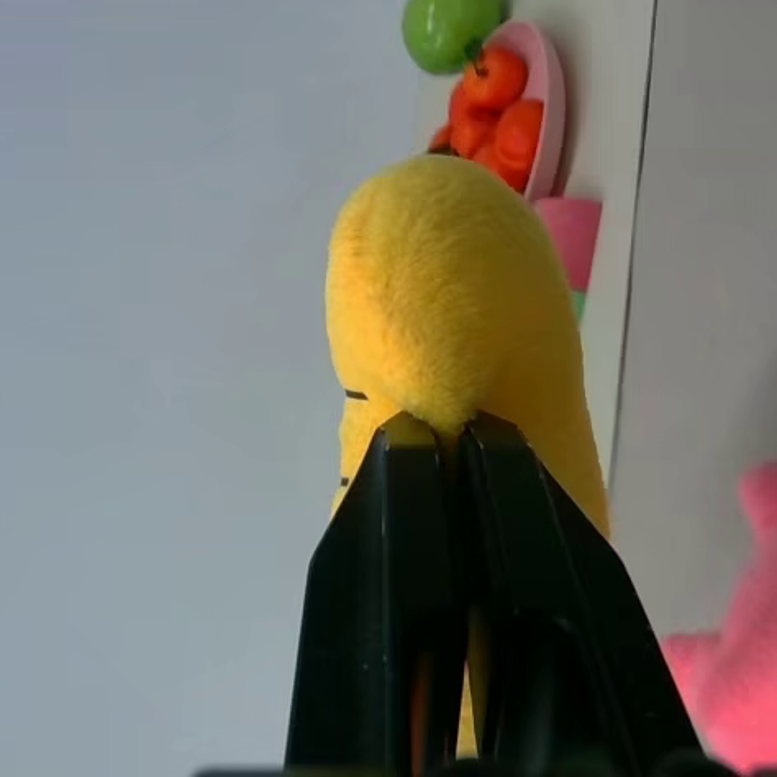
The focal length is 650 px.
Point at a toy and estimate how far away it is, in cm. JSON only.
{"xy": [453, 327], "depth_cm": 9.0}
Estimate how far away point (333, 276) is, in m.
0.101
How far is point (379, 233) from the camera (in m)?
0.095
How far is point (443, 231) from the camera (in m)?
0.093
